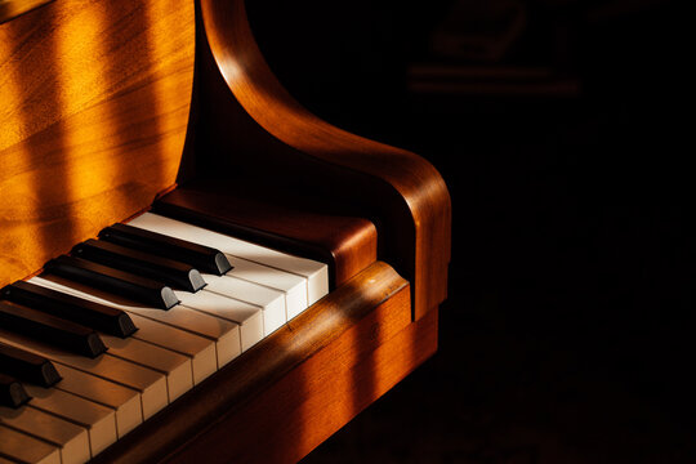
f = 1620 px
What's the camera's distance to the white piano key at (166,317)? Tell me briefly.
From the lens, the white piano key at (166,317) is about 93.6 cm away.
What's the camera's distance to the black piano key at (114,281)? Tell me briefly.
From the lens, the black piano key at (114,281) is about 96.3 cm away.
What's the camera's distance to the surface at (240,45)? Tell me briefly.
From the lens, the surface at (240,45) is about 109.4 cm away.
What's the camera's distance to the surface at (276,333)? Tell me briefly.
From the lens, the surface at (276,333) is about 96.4 cm away.
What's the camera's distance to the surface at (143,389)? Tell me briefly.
From the lens, the surface at (143,389) is about 87.0 cm away.
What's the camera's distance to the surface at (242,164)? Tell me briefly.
From the lens, the surface at (242,164) is about 110.1 cm away.
